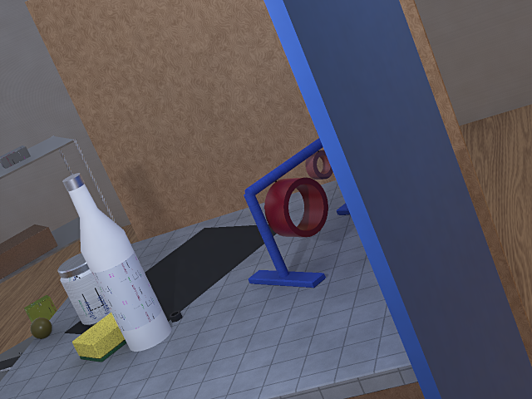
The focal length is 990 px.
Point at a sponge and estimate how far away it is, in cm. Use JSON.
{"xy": [100, 340], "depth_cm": 162.9}
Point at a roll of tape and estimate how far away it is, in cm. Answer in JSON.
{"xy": [312, 207], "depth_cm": 164.8}
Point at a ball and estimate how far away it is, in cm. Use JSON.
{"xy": [41, 327], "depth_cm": 182.2}
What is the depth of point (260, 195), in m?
2.286
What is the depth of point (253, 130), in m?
2.226
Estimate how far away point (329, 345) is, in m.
1.369
